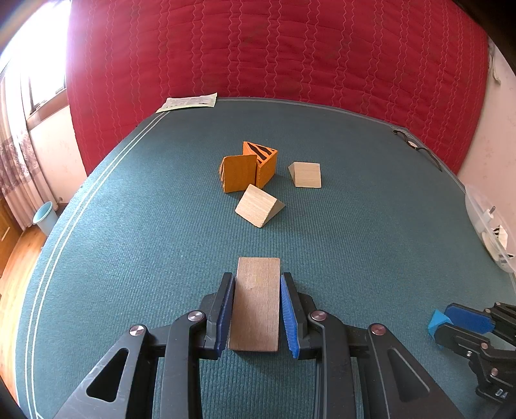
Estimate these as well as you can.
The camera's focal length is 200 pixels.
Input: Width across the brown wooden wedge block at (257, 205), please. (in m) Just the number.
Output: 0.031
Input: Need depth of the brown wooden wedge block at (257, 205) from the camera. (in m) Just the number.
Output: 0.164
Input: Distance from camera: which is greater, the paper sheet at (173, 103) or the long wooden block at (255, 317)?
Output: paper sheet
